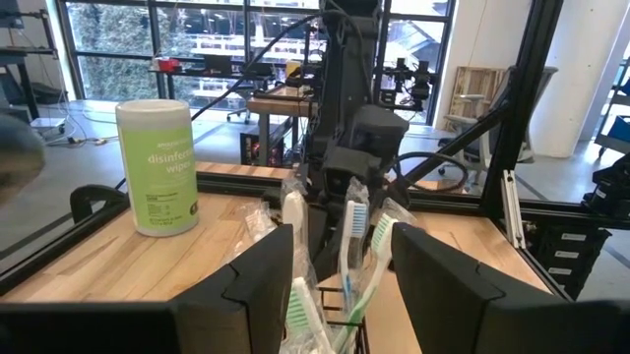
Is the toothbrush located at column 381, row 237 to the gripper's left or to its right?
right
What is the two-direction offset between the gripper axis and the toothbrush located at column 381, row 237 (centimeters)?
right 3.6; down 6.3
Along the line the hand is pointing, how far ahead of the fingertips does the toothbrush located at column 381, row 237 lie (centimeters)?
10.8
